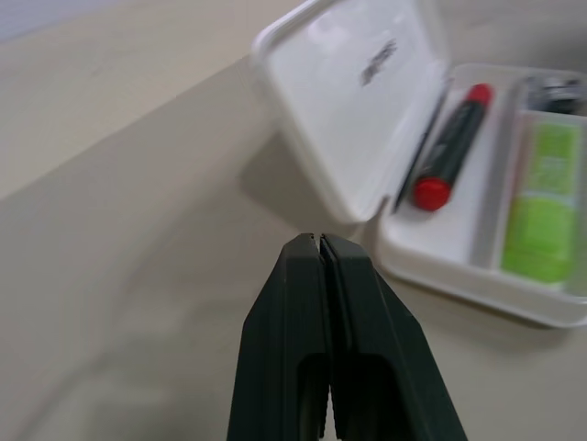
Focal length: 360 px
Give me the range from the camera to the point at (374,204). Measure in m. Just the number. 0.178
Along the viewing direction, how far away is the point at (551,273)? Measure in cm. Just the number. 14.7
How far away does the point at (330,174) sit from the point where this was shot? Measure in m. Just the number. 0.158
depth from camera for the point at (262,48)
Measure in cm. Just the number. 13.7
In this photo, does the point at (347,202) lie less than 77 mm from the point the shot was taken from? no
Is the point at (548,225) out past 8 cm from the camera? yes
